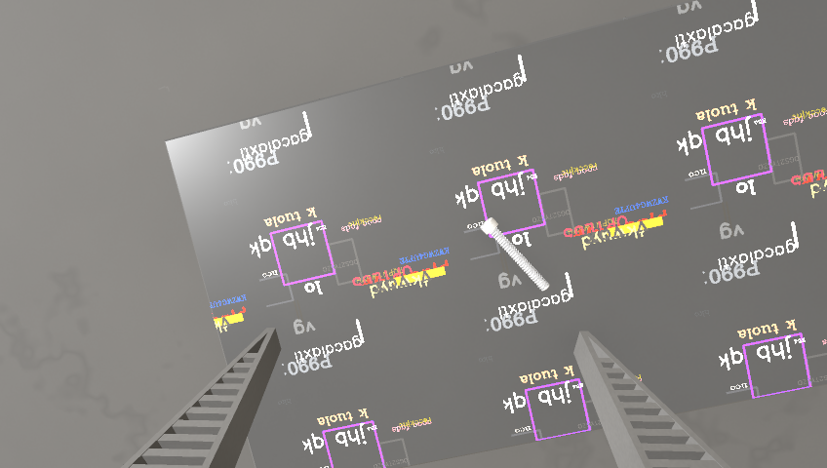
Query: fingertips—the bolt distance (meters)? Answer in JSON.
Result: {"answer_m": 0.037}
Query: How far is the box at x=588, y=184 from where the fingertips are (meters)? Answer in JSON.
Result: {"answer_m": 0.066}
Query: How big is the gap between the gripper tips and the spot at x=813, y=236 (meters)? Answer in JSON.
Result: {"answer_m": 0.115}
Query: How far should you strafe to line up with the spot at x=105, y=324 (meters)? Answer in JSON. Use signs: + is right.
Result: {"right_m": -0.125}
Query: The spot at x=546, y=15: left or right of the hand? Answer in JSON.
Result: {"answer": "right"}
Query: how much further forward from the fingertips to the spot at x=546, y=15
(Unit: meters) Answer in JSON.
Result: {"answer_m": 0.075}
